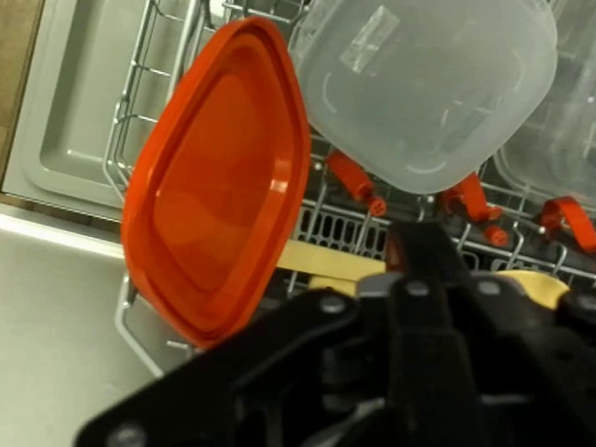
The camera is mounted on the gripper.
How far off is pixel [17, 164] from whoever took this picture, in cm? About 77.4 centimetres from the camera.
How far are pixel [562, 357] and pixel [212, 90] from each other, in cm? The distance is about 24.2 centimetres.
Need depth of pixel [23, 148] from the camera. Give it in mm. I'd say 765 millimetres.
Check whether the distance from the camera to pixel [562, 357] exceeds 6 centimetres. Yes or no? Yes.
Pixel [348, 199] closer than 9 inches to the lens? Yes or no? No.
